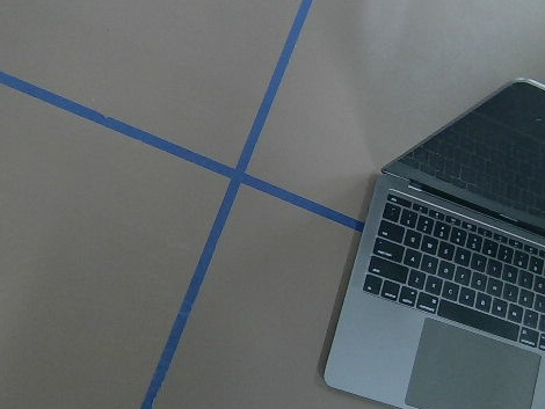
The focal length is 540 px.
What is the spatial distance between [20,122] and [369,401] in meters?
0.415

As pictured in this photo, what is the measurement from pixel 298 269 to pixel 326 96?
17.8 centimetres

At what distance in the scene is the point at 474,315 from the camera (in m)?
0.547

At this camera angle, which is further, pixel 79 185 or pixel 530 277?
pixel 530 277

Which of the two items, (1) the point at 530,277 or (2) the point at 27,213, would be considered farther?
(1) the point at 530,277

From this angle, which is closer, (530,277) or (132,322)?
(132,322)

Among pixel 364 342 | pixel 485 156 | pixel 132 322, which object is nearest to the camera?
pixel 485 156

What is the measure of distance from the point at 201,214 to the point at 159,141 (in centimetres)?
7.9

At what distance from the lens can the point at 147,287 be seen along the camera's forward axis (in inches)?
19.34

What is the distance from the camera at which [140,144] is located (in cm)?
50.3

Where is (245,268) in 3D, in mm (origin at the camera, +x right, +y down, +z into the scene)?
(-26, 60, 511)

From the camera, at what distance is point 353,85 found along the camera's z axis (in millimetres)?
555

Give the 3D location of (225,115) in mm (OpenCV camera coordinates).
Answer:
(-46, -87, 523)

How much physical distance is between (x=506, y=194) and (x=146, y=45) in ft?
1.225

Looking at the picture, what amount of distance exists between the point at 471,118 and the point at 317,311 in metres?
0.231

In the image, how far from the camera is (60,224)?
0.481 m

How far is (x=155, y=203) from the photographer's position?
0.501m

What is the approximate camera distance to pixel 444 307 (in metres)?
0.541

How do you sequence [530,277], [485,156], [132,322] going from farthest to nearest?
1. [530,277]
2. [132,322]
3. [485,156]

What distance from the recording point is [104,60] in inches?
19.86

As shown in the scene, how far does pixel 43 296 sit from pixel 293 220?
23.5 centimetres

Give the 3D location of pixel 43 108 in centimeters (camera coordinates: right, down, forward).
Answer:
(-20.8, -8.8, 48.9)

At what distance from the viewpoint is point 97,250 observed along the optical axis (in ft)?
1.593
